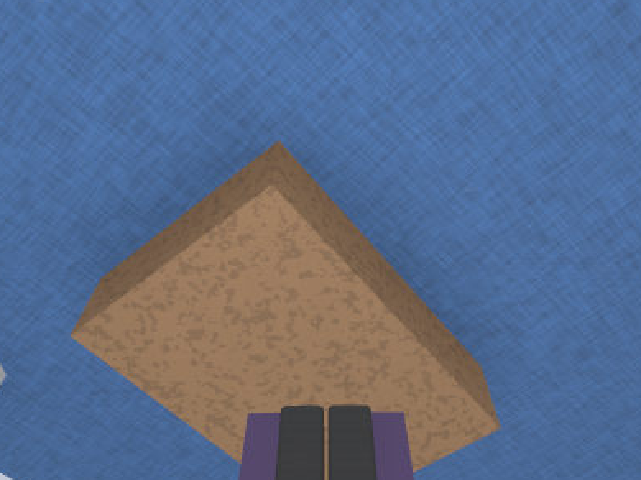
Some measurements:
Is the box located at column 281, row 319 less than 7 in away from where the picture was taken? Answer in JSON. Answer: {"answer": false}
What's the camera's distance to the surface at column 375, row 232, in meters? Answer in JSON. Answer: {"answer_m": 0.264}
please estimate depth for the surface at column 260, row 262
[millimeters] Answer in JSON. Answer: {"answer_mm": 223}
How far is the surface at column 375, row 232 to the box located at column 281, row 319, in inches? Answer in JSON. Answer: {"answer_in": 2.3}
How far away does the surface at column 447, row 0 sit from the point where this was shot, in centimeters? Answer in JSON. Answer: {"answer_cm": 21.4}
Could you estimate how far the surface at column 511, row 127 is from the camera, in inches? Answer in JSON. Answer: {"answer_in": 9.4}
